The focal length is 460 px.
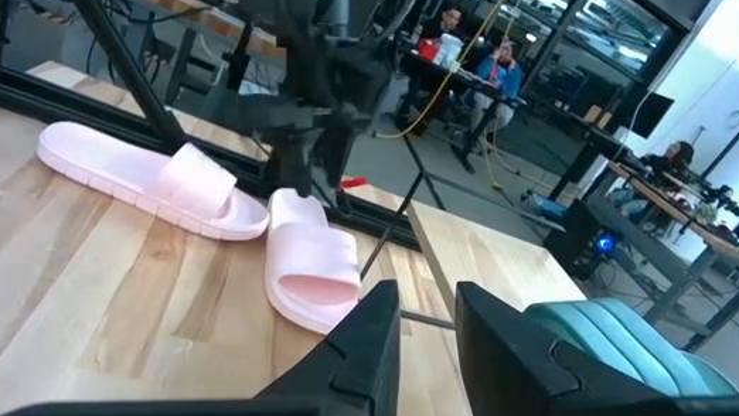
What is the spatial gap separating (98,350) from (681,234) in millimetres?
3703

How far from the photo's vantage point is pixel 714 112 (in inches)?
183.45

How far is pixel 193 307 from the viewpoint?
0.427 m

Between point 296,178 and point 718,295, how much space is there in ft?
12.556

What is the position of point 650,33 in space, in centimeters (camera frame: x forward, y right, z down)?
(462.4, 291.5, -181.5)

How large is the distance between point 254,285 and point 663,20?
5.526m

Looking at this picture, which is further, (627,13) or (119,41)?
(627,13)

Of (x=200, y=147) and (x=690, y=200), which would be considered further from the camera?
(x=690, y=200)

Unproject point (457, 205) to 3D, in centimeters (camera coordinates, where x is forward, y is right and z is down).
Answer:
(363.9, 70.7, -1.7)

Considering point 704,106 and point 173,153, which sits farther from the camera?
point 704,106

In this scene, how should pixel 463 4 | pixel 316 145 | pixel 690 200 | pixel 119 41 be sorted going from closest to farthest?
pixel 316 145, pixel 119 41, pixel 690 200, pixel 463 4

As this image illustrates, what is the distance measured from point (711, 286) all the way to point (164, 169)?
3838 millimetres

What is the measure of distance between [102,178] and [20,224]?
99 mm

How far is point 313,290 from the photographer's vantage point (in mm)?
502

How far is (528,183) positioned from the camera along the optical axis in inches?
183.05

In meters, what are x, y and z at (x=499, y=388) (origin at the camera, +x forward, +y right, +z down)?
(0.077, 0.022, 0.031)

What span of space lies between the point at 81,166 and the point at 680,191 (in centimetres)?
390.7

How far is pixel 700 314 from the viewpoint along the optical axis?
3219 mm

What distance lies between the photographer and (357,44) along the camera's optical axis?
1.365ft

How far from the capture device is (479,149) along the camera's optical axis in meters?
4.784

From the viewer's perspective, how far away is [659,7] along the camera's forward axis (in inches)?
177.98

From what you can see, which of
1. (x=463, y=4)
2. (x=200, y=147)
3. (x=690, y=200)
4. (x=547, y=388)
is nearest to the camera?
(x=547, y=388)

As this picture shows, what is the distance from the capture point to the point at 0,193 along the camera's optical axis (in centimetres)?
44.5
